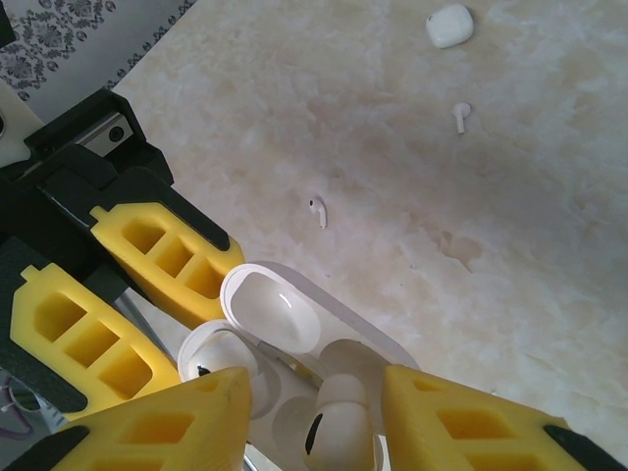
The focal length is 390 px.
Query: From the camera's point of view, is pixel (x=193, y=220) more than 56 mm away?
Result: yes
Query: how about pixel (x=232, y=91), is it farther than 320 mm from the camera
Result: yes
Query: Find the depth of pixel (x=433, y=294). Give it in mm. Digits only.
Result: 352
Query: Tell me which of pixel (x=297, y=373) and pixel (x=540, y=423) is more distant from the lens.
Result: pixel (x=297, y=373)
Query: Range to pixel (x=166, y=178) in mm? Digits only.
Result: 161
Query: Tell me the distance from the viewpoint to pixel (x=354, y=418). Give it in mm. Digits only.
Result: 81
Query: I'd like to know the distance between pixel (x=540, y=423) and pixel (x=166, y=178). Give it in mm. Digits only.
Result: 150
